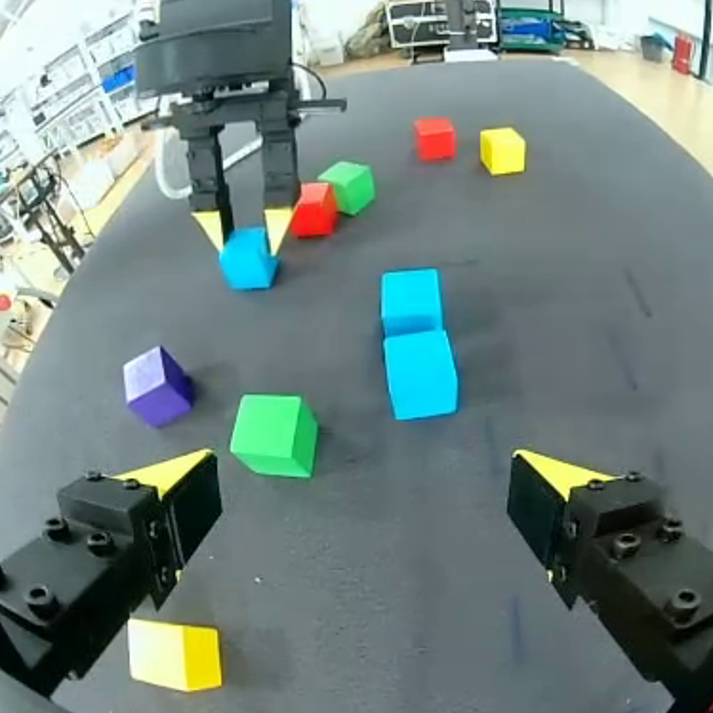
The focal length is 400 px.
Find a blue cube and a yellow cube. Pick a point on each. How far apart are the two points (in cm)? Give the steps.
Blue cube: pixel (424, 382), depth: about 17.2 cm
Yellow cube: pixel (504, 149), depth: about 30.2 cm
Difference across the image: about 18.6 cm
Depth difference = 30.2 - 17.2 = 13.0 cm
Distance = sqrt(difference across the image^2 + depth difference^2) = sqrt(18.6^2 + 13.0^2) = 22.7 cm
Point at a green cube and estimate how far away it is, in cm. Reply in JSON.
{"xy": [351, 178], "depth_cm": 29.4}
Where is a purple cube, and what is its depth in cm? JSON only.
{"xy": [157, 382], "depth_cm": 19.1}
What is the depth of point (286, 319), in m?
0.25
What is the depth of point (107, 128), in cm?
309.7
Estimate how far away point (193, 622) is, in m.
0.13
